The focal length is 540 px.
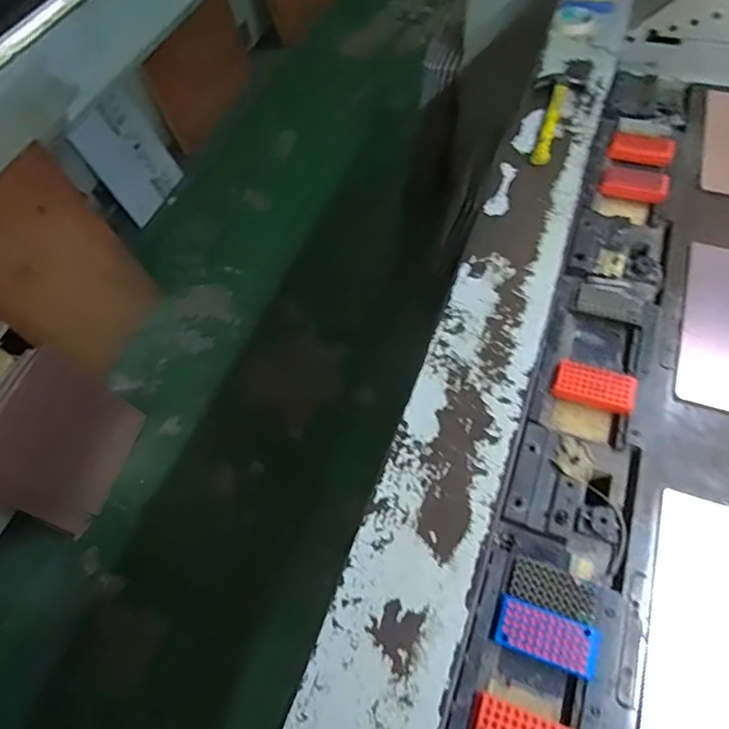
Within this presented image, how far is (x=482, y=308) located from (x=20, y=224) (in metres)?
1.353

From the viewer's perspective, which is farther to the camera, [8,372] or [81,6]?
[81,6]

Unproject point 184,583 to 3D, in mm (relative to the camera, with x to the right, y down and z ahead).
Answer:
(-532, 646, 1574)

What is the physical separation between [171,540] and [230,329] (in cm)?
73.6

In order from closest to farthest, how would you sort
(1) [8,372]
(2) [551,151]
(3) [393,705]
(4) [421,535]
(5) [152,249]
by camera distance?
(3) [393,705] → (4) [421,535] → (2) [551,151] → (1) [8,372] → (5) [152,249]

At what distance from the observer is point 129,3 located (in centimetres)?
165.8

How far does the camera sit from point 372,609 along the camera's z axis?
2.082 ft

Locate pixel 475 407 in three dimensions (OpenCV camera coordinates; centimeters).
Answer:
(15.8, 6.1, 76.1)

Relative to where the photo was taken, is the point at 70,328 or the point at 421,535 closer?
the point at 421,535

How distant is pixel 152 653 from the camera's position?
4.890 ft

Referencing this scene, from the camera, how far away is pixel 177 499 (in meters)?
1.632

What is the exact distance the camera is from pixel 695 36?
1.189 metres

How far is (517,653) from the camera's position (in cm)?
64.6

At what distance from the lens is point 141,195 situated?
7.137 ft

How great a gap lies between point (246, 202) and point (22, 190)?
0.913m

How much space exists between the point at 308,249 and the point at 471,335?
51.23 inches

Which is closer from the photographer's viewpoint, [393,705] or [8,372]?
[393,705]

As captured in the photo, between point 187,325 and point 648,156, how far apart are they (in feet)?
4.960

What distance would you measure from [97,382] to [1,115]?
76.3 cm

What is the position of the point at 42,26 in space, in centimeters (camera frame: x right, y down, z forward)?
(-86.8, -91.2, 144.5)

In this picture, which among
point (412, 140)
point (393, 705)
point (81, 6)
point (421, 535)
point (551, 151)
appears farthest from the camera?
point (412, 140)

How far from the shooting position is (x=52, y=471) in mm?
1578

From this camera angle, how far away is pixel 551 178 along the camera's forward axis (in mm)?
995
